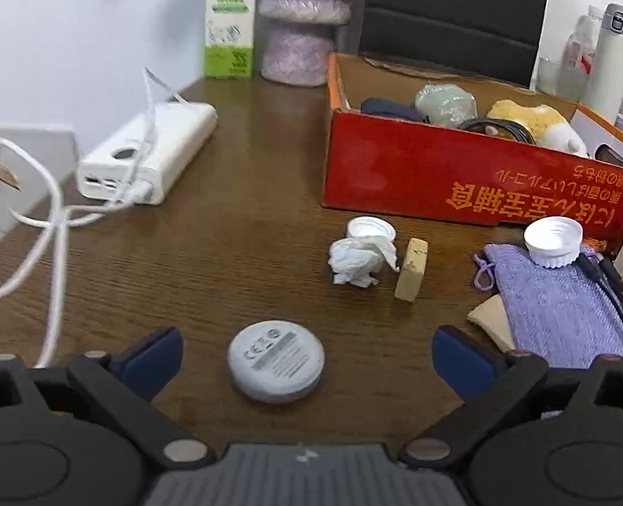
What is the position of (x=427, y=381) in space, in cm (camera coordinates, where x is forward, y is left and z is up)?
(17.6, -5.2, -5.9)

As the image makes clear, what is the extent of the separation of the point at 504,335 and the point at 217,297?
14.7cm

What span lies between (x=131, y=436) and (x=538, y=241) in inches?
9.83

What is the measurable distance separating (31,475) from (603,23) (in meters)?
0.71

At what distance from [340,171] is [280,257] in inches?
2.72

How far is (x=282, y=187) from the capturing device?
0.31 meters

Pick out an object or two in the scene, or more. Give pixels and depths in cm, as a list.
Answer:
- grey round puck (275, 361): 16.8 cm
- wooden desk (230, 217): 26.8 cm

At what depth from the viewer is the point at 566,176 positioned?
250 mm

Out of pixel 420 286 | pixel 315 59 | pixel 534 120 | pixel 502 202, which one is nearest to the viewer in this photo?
pixel 420 286

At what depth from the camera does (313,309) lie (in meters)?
0.21

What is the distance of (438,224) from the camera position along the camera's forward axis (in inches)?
11.08

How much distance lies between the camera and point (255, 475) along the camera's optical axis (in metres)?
0.06

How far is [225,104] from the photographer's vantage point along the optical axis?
461 millimetres

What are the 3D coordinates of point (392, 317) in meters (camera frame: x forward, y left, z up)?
(0.208, -0.041, -0.033)

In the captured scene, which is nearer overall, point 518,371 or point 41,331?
point 518,371

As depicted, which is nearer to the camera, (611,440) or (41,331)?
(611,440)

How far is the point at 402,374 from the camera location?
179 mm

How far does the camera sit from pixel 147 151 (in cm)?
27.3
